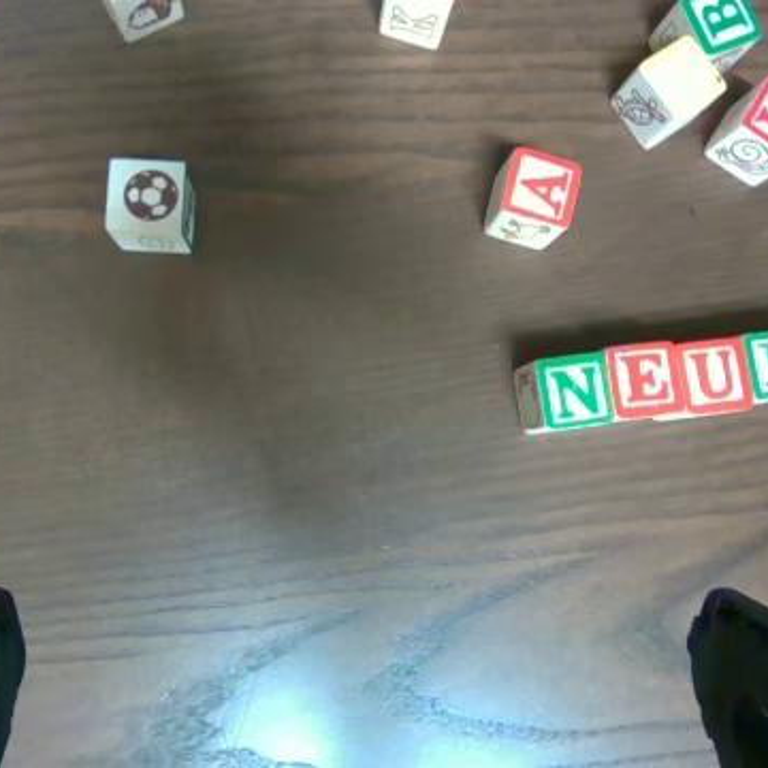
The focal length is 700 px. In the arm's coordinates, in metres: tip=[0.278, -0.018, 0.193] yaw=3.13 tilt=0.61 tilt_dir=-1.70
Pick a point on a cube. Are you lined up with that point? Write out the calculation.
Cube: pixel (536, 197)
Going straight down, the gripper lands at: (308, 536)
Error right in the picture ≈ 0.091 m
Error up in the picture ≈ 0.141 m
Picture right, in the arm's axes = (cos(yaw), sin(yaw)) = (cos(3.13), sin(3.13)) = (-1.000, 0.012)
Picture up, in the arm's axes = (-sin(yaw), cos(yaw)) = (-0.012, -1.000)
Move = error right × picture right + error up × picture up = 0.091 × (-1.000, 0.012) + 0.141 × (-0.012, -1.000) = (-0.093, -0.140) m
New position = tip + move = (0.278, -0.018) + (-0.093, -0.140) = (0.185, -0.158) m
Distance to move = √((-0.093)² + (-0.140)²) = 0.168 m
Lined up (within 0.02 m)? 0.168 ≥ 0.02, so no
